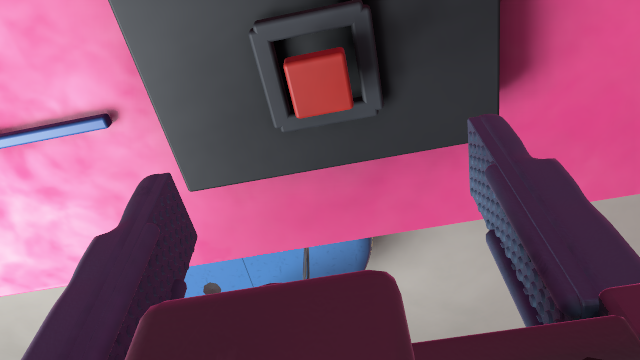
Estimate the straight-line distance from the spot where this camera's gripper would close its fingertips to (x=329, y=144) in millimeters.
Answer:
108

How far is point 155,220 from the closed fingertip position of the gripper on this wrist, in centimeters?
5.4

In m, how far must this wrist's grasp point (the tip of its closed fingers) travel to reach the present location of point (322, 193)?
0.173

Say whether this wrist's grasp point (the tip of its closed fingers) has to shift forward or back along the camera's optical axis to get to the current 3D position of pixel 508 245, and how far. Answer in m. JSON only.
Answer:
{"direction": "back", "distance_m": 0.036}

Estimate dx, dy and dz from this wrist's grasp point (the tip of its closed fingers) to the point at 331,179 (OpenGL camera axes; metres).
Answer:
(0.007, 0.001, -0.166)

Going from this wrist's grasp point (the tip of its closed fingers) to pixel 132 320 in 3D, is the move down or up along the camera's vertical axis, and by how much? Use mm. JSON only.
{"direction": "down", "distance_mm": 34}

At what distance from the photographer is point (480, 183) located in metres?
0.143

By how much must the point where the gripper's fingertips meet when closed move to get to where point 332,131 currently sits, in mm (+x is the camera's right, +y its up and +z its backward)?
(6, 27, -102)

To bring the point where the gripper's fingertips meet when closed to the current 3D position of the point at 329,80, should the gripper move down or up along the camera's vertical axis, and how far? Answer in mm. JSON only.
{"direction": "up", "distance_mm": 45}

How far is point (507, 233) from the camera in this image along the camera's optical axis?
0.406 ft

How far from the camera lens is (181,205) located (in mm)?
158

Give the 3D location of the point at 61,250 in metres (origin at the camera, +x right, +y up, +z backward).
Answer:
(-0.192, -0.052, -0.356)

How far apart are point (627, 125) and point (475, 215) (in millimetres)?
111

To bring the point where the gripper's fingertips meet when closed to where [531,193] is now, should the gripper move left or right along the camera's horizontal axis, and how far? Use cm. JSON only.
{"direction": "right", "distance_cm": 4.8}

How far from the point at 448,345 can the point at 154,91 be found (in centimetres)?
21.6

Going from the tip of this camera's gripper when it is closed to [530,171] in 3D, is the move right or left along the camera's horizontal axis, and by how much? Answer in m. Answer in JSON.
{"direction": "right", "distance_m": 0.050}

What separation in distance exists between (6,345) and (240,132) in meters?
1.770

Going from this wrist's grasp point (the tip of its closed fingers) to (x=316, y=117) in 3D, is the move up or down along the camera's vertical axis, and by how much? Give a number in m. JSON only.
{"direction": "up", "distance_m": 0.033}

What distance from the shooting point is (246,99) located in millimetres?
249

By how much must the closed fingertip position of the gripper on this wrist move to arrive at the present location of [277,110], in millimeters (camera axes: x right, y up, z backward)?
(-23, 36, -86)
